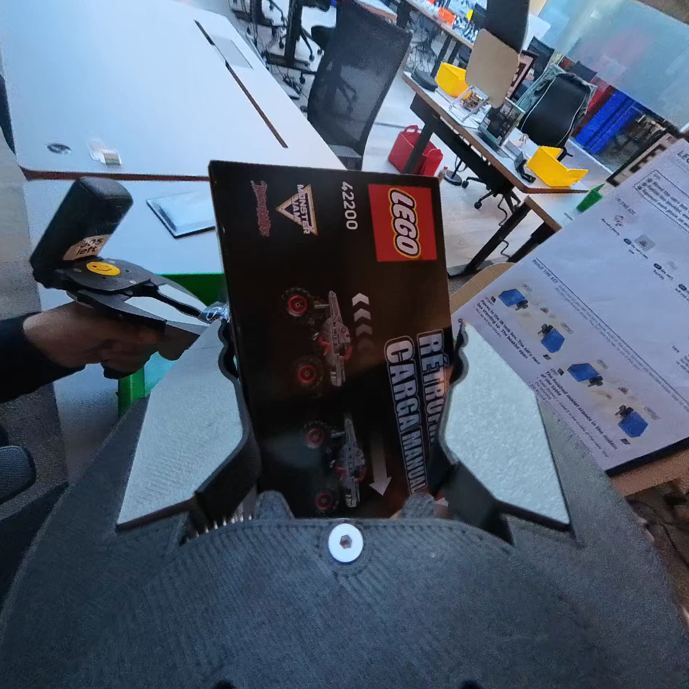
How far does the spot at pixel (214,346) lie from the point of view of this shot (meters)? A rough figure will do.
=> around 0.11 meters
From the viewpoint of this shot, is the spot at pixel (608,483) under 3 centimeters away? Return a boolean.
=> false
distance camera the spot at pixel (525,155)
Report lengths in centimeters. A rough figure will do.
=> around 157 centimeters
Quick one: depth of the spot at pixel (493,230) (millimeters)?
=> around 2727 millimeters
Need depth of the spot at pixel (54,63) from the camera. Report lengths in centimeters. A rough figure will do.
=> around 72 centimeters
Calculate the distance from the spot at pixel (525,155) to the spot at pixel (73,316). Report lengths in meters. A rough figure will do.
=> around 2.04 meters
